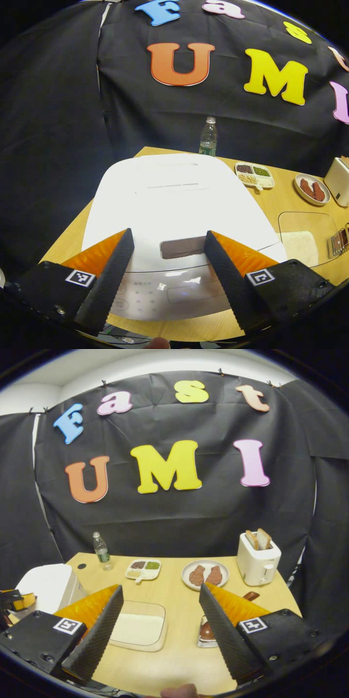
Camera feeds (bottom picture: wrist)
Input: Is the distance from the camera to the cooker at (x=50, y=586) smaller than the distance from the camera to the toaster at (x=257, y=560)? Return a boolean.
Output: true
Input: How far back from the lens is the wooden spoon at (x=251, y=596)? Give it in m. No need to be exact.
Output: Roughly 0.30 m.
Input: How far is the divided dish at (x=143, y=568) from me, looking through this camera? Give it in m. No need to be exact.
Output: 0.71 m or so.
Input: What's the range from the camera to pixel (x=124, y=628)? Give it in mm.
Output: It's about 368 mm away.
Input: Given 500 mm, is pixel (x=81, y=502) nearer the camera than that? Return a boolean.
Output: false
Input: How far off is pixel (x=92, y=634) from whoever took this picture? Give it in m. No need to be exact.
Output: 0.06 m, roughly.
